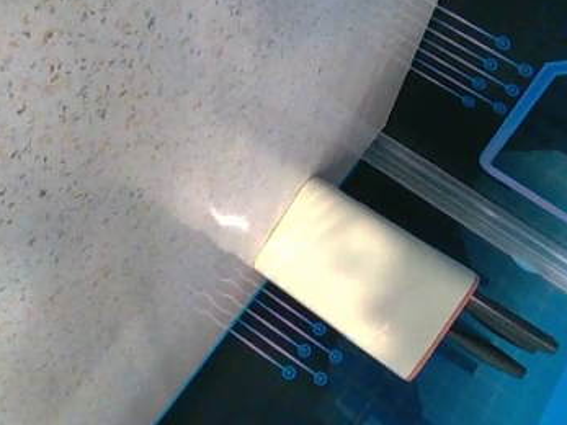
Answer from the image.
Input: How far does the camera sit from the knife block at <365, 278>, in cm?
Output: About 64.2 centimeters
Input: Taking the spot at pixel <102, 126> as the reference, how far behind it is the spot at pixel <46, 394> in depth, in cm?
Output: About 11.5 centimeters
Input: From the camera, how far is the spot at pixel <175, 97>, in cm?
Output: About 28.9 centimeters
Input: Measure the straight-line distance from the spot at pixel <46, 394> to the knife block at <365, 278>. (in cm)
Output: About 35.5 centimeters
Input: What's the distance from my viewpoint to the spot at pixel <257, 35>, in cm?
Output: About 32.8 centimeters
